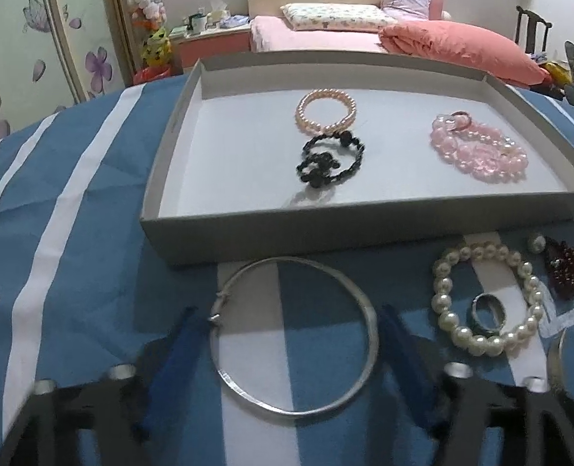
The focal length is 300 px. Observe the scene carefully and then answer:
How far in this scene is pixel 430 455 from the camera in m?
0.08

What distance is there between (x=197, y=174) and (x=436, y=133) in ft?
0.57

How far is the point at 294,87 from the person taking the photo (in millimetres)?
255

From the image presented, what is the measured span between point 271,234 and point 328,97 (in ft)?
0.57

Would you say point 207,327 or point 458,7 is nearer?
point 207,327

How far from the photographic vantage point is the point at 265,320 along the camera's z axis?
0.12 meters

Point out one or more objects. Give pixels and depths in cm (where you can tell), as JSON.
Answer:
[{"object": "grey tray", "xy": [370, 232], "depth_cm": 13.1}, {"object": "silver ring", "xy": [491, 313]}, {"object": "blue striped cloth", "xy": [64, 261], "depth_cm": 14.0}, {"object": "thin silver bangle", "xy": [295, 334]}]

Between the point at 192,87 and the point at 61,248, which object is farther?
the point at 192,87

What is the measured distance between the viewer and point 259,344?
11.6cm

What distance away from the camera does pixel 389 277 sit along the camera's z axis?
13.4 cm

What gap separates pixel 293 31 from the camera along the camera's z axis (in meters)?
1.38

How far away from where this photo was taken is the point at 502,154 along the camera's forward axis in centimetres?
18.8

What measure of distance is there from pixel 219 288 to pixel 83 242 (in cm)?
9.5

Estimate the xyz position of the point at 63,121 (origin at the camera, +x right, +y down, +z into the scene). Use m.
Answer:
(-0.264, -0.133, 0.261)

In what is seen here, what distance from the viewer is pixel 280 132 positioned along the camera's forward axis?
8.15 inches

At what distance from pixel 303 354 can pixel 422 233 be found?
81 mm

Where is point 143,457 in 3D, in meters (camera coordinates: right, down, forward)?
(-0.031, 0.047, 0.044)

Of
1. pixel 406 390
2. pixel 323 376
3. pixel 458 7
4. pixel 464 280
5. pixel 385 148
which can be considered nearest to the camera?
pixel 406 390
